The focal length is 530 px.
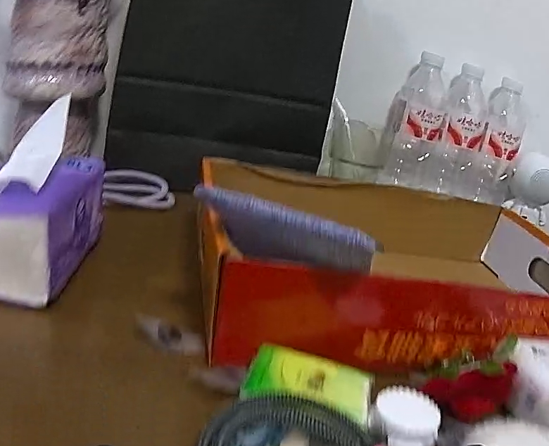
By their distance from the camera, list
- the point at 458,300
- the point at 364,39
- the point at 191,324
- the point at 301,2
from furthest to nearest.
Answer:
the point at 364,39
the point at 301,2
the point at 191,324
the point at 458,300

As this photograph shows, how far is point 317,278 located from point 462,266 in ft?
1.05

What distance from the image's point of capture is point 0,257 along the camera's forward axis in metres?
0.31

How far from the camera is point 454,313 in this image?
0.30m

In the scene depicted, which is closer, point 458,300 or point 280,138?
point 458,300

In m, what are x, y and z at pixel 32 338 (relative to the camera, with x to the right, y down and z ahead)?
(-0.148, 0.065, 0.291)

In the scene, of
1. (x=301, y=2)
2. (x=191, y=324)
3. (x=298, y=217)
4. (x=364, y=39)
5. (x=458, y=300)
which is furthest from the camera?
(x=364, y=39)

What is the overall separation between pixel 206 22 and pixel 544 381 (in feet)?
1.65

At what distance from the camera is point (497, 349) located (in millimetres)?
311

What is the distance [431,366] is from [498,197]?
0.49 m

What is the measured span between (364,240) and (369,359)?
86mm

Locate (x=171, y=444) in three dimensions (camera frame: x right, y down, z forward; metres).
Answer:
(-0.050, 0.104, 0.231)

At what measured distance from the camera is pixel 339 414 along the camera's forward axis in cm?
23.6

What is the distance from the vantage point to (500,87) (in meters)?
0.70

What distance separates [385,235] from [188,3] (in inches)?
13.41

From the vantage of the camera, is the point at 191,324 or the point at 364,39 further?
the point at 364,39

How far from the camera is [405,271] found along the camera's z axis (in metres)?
0.50

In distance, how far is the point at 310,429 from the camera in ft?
0.76

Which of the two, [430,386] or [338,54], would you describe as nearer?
[430,386]

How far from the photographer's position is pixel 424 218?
20.85 inches

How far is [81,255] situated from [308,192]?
219 millimetres

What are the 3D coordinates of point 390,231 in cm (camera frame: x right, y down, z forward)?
(11.7, 0.7, 52.9)

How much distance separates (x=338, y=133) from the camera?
714 mm
